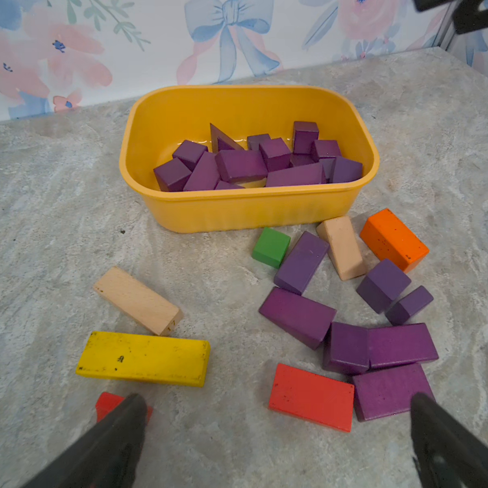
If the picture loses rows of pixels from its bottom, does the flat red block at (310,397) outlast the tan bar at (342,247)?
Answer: No.
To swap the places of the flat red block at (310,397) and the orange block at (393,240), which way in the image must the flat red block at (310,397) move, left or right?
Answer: Right.
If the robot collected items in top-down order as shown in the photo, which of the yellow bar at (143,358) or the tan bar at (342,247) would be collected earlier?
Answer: The tan bar.
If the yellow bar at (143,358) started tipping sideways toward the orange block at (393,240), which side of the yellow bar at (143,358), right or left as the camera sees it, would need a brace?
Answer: Right.
